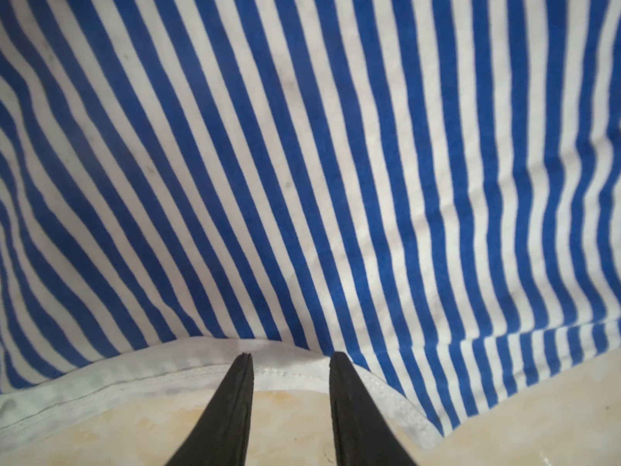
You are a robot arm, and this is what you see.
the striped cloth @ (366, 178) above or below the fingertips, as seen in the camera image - Above.
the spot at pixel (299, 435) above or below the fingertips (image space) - Below.
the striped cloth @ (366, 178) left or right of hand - Right.
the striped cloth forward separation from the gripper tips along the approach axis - 1in.
